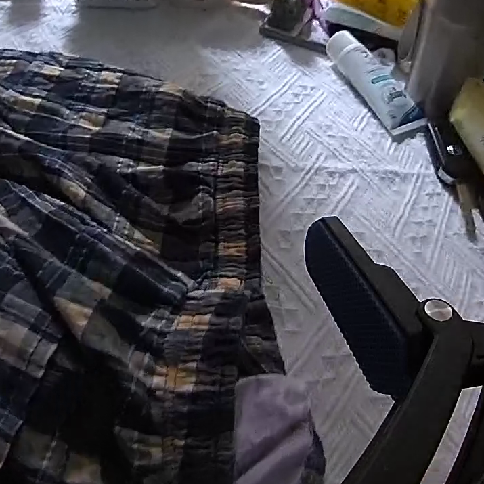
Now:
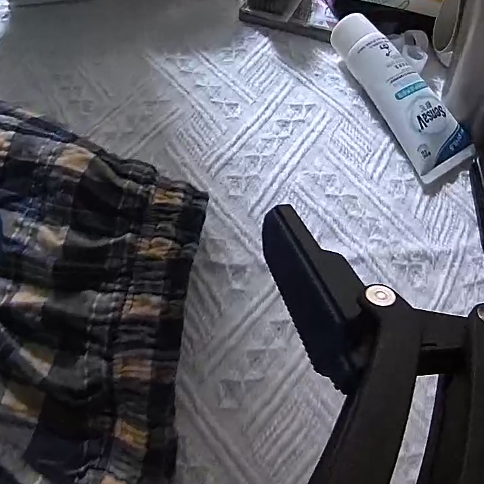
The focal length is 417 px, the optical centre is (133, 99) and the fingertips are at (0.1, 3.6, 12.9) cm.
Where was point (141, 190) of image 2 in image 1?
[219, 108]
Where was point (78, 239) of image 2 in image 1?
[180, 135]
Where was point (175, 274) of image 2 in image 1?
[249, 150]
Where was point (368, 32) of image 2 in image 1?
[352, 42]
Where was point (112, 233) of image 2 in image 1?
[202, 131]
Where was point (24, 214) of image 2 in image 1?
[134, 123]
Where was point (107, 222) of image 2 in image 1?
[198, 126]
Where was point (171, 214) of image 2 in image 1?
[240, 122]
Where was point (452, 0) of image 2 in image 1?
[411, 25]
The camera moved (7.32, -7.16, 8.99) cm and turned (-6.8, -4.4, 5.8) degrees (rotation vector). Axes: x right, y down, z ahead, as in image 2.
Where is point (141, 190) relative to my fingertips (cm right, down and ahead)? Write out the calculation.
Match in image 1: (219, 108)
Lens distortion: small
Without the rotation = (219, 108) rotated by (6.8, 4.4, -5.8) degrees = (252, 47)
Shift in y = 47 - 190 = -143 px
Pixels from centre = 47 - 99 = -52 px
Depth = (focal length * move down - pixels from centre * move ahead) / shift = (417 * (-7.16) - (-52) * 8.99) / (-143) = (-2985.72 - (-467.48)) / (-143) = -2518.24 / (-143) = 17.6 cm
Right of the camera = (x - centre x) * depth / focal length = (141 - 133) * 17.6 / 417 = 0.3 cm
Down from the camera = (y - centre y) * depth / focal length = (190 - 99) * 17.6 / 417 = 3.8 cm
From the fingertips = (right, down, depth) - fingertips = (0.3, 3.8, 17.6) - (0.1, 3.6, 12.9) = (0.2, 0.2, 4.7) cm
Between the fingers? no
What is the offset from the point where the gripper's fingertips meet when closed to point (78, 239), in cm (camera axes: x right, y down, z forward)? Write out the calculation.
Match in image 1: (180, 135)
Lens distortion: small
Without the rotation = (180, 135) rotated by (6.8, 4.4, -5.8) degrees = (214, 79)
Shift in y = 79 - 239 = -160 px
Pixels from centre = 79 - 99 = -20 px
Depth = (focal length * move down - pixels from centre * move ahead) / shift = (417 * (-7.16) - (-20) * 8.99) / (-160) = (-2985.72 - (-179.8)) / (-160) = -2805.92 / (-160) = 17.5 cm
Right of the camera ~ -2.4 cm
Down from the camera ~ 6.2 cm
From the fingertips = (right, down, depth) - fingertips = (-2.4, 6.2, 17.5) - (0.1, 3.6, 12.9) = (-2.5, 2.6, 4.6) cm
Between the fingers? no
